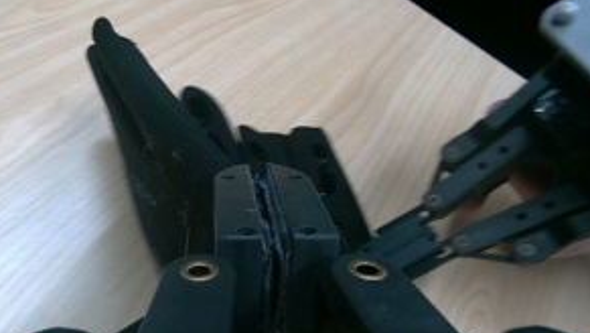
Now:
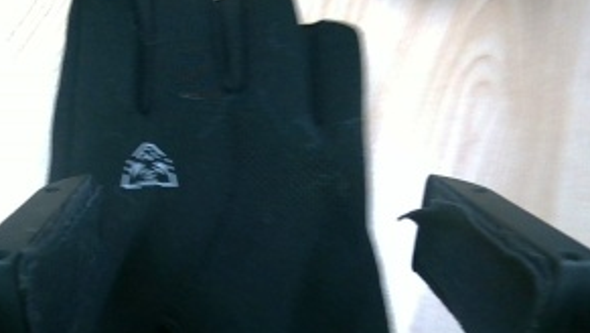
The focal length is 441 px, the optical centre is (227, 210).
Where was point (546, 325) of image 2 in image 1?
on the gripper
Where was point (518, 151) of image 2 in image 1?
out of view
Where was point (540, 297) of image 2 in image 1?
on the gripper
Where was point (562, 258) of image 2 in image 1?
on the gripper
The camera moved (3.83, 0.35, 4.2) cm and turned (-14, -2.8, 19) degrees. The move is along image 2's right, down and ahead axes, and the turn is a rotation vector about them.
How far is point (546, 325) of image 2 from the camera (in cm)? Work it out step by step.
In image 1: it moves with the camera, so can't triangulate
Depth by eye: about 7.0 cm
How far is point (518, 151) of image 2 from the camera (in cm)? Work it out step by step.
In image 1: out of view, so can't triangulate
Depth by eye: about 16.9 cm
